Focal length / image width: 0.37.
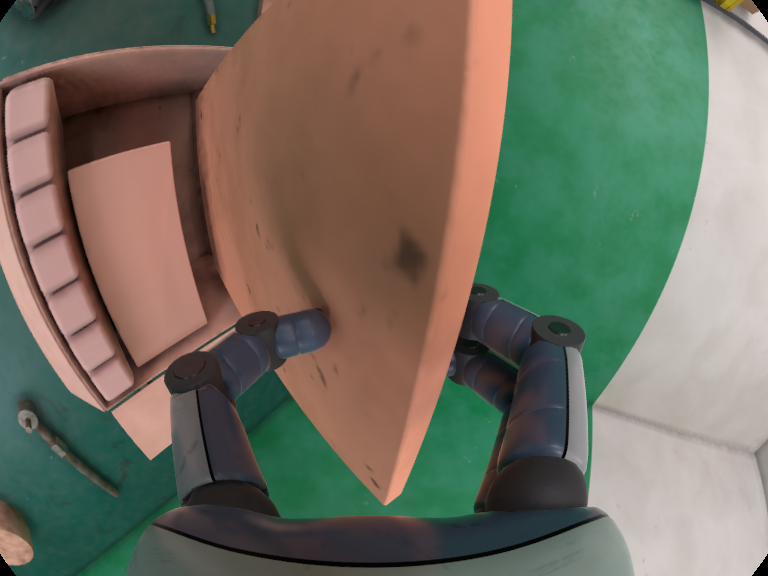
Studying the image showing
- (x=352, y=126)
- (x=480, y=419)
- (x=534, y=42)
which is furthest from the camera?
(x=480, y=419)

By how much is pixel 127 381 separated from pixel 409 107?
38.2 centimetres

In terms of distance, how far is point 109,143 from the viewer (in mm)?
281

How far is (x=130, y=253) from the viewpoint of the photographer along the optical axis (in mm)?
228

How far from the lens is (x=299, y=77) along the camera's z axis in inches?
3.17

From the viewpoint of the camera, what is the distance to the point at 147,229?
0.241m

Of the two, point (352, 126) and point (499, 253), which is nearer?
point (352, 126)

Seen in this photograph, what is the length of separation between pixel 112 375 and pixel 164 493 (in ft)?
2.512

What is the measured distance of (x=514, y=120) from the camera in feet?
2.590

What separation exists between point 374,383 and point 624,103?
112.3 cm

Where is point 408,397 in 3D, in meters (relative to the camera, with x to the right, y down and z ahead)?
(0.008, 0.037, 0.091)

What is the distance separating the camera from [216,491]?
3.8 cm

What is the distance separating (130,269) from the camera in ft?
0.765

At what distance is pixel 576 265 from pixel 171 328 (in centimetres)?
116.8

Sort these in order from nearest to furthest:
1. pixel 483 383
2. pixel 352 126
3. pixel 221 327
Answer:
1. pixel 352 126
2. pixel 483 383
3. pixel 221 327

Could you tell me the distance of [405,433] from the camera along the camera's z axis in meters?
0.102

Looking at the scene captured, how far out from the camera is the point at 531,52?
0.633 metres

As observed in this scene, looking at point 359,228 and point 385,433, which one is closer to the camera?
point 359,228

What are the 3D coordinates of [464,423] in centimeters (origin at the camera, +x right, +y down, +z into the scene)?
(31.8, 53.5, 99.4)

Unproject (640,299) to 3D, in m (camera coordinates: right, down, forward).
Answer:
(0.989, 0.044, 0.767)

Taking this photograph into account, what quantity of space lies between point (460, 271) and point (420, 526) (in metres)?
0.056

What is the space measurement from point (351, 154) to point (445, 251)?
0.130 ft

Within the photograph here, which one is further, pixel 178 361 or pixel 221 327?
pixel 221 327
